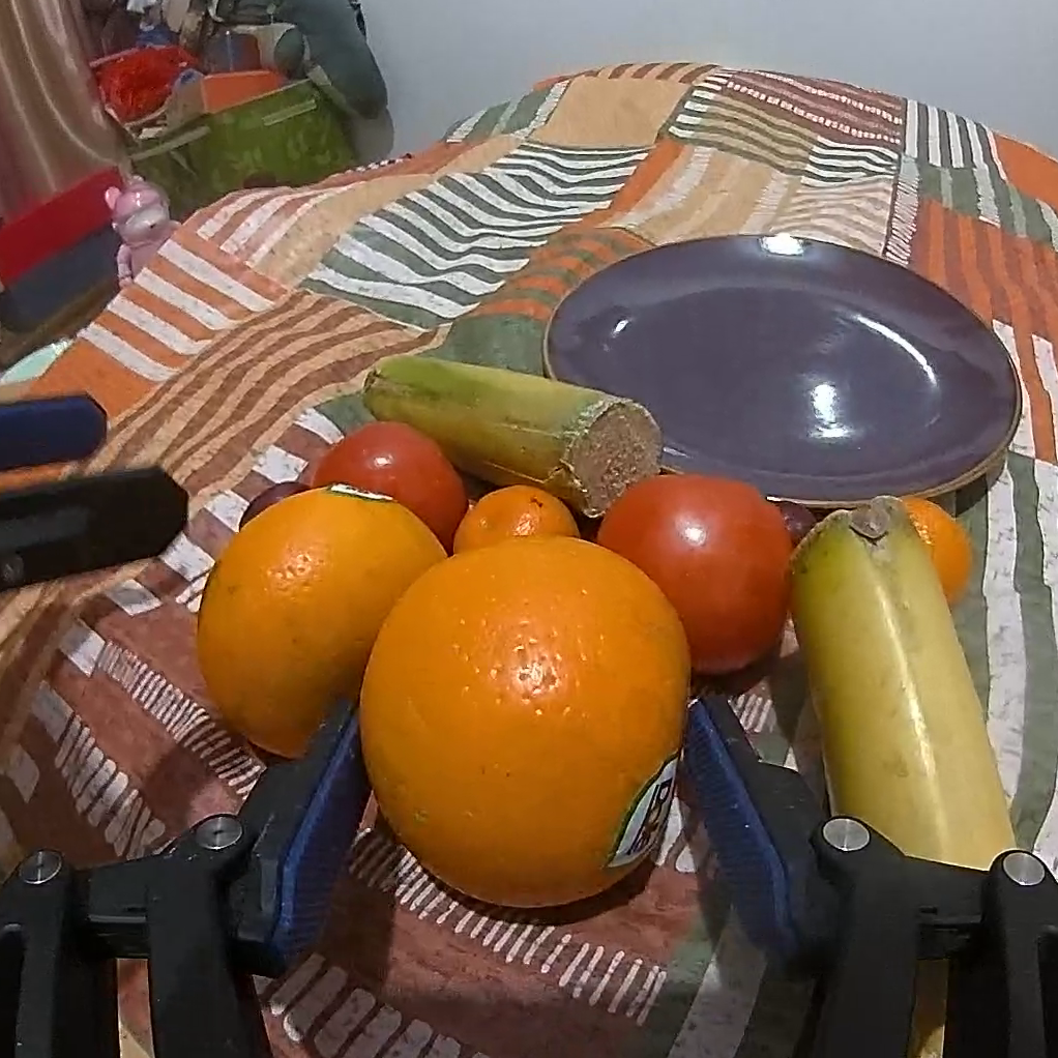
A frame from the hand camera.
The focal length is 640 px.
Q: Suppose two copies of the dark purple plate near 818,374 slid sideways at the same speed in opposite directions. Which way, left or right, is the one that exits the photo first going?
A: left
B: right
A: B: right
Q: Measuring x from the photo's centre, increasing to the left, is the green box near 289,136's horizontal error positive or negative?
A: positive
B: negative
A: A: positive
